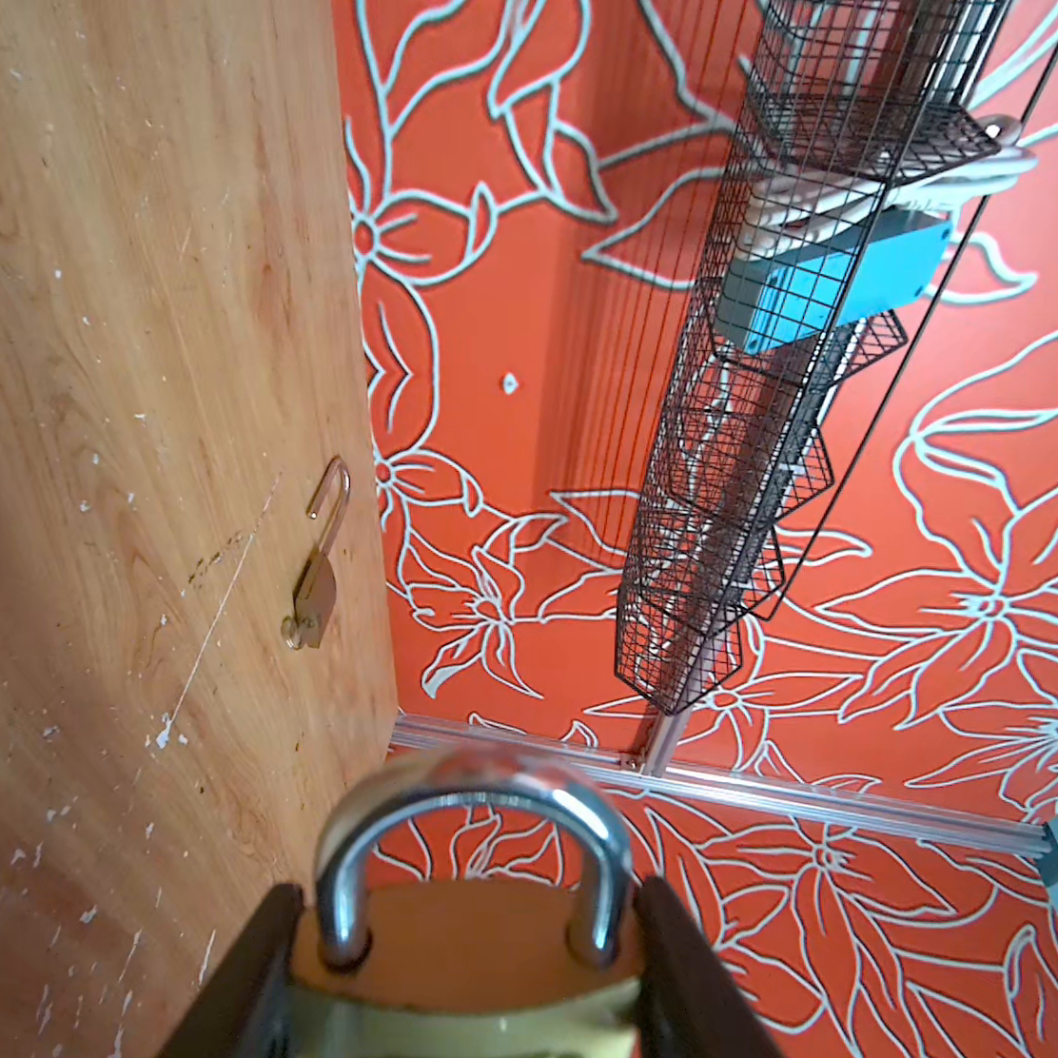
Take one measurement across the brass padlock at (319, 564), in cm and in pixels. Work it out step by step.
Real span: about 15.5 cm
Edges: (301, 648), (342, 460)
Span in the image = sqrt((342 - 301)^2 + (648 - 460)^2) = 192 px
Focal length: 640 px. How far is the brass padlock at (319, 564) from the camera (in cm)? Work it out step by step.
Depth = focal length * real span / span in the image = 640 * 15.5 / 192 = 51.7 cm
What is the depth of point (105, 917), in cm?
29.4
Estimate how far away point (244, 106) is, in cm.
32.6
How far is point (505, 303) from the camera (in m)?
0.558
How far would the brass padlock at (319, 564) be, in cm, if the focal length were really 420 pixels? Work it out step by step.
Depth = focal length * real span / span in the image = 420 * 15.5 / 192 = 33.9 cm
